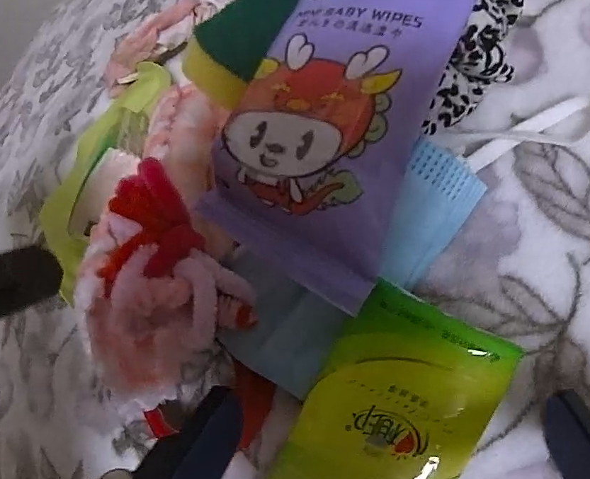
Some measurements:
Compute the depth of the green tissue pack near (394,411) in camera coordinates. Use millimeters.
It's about 99 mm away.
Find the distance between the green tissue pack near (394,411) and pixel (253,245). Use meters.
Around 0.056 m, point to point.
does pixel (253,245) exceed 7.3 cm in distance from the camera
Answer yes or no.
Yes
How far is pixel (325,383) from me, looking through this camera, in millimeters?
The depth is 107 mm.
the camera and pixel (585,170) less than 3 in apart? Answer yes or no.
No
